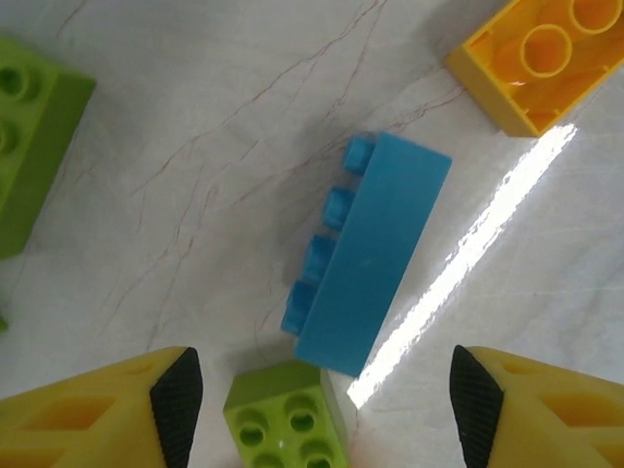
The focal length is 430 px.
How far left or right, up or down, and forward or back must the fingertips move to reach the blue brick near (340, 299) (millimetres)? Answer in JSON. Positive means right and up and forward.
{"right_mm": 4, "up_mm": 3, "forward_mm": 21}
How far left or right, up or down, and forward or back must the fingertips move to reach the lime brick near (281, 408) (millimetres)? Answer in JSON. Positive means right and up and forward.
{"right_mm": -13, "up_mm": -40, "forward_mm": 22}
